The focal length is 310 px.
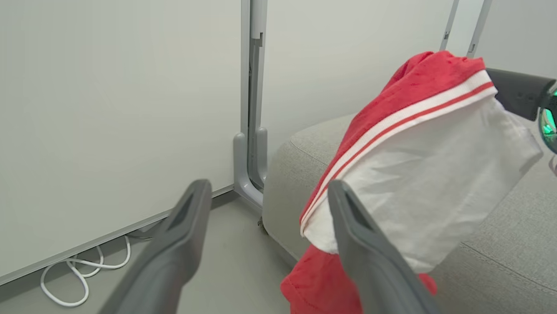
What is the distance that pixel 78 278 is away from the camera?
0.690 metres

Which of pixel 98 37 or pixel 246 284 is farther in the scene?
pixel 246 284

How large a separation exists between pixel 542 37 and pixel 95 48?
1.467 m

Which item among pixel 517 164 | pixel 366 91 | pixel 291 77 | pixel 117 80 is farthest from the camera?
pixel 366 91

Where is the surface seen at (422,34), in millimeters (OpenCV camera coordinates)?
(612, -519, 1299)

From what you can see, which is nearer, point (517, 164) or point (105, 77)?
point (517, 164)

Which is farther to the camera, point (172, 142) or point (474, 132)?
point (172, 142)

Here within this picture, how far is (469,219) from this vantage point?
0.661 feet

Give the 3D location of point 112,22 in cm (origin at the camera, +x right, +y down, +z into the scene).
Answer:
(-30.5, -24.8, 55.9)

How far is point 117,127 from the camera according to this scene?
2.096ft

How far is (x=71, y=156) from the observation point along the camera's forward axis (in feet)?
1.968

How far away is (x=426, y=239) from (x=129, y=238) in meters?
0.801

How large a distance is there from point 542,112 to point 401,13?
3.676ft

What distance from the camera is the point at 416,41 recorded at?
4.226 ft

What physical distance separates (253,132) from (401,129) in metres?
0.739

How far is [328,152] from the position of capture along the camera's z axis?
1.828ft

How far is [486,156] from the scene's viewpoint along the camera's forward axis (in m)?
0.189

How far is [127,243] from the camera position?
0.785 meters

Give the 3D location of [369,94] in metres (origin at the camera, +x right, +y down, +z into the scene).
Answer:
(0.365, -0.251, 1.224)

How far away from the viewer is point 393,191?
0.203 meters

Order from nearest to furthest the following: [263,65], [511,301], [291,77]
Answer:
[511,301], [263,65], [291,77]

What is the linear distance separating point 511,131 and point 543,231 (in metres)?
0.289

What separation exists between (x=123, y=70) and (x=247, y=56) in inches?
12.02
